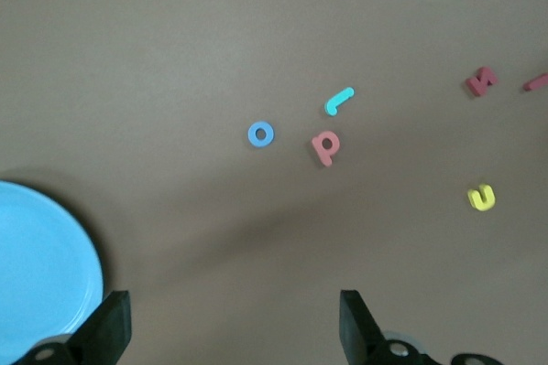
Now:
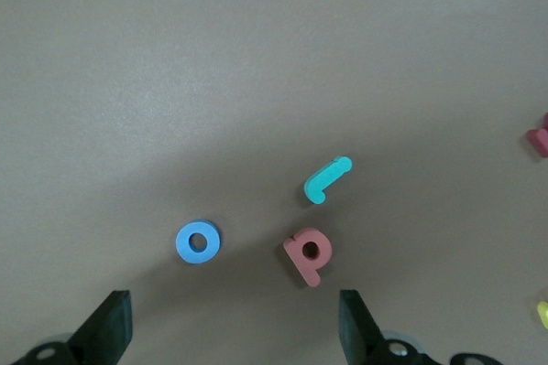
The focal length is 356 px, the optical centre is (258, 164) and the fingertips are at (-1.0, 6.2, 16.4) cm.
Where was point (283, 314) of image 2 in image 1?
[309, 183]
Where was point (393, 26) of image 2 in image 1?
[384, 8]
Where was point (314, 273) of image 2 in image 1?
[328, 158]
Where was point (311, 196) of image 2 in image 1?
[328, 110]
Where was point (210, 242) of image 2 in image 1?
[267, 134]
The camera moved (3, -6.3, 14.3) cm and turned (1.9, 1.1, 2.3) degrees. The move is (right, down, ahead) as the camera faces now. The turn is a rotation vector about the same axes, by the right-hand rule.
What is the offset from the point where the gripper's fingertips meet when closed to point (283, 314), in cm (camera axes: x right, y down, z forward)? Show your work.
Match in image 1: (309, 183)
Lens distortion: small
Without the rotation = (309, 183) rotated by (-1.9, -1.1, -2.3) degrees = (303, 193)
Disparity in y = 193 - 314 = -121 px
Pixels from centre = 193 - 164 = 29 px
Depth = (focal length × move down - pixels from centre × move ahead) / disparity = (356 × (-6.3) - 29 × 14.3) / (-121) = (-2242.8 - 414.7) / (-121) = -2657.5 / (-121) = 22.0 cm
Right of the camera = (x - centre x) × depth / focal length = (283 - 258) × 22.0 / 356 = 1.5 cm
Down from the camera = (y - centre y) × depth / focal length = (314 - 164) × 22.0 / 356 = 9.3 cm
Offset = (right, down, depth) - fingertips = (1.5, 9.3, 22.0) - (-1.0, 6.2, 16.4) = (2.5, 3.1, 5.6) cm
If I closed now, would that point be between the fingertips? no
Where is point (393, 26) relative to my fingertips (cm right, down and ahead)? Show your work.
Match in image 1: (384, 8)
Lens distortion: small
Without the rotation = (384, 8) rotated by (-1.9, -1.1, -2.3) degrees = (369, 18)
Disparity in x = 369 - 393 = -24 px
Pixels from centre = 369 - 258 = 111 px
Depth = (focal length × move right - pixels from centre × move ahead) / disparity = (356 × 3 - 111 × 14.3) / (-24) = (1068 - 1587.3) / (-24) = -519.3 / (-24) = 21.6 cm
Right of the camera = (x - centre x) × depth / focal length = (393 - 258) × 21.6 / 356 = 8.2 cm
Down from the camera = (y - centre y) × depth / focal length = (26 - 164) × 21.6 / 356 = -8.4 cm
Offset = (right, down, depth) - fingertips = (8.2, -8.4, 21.6) - (-1.0, 6.2, 16.4) = (9.2, -14.6, 5.2) cm
If I closed now, would that point be between the fingertips? no
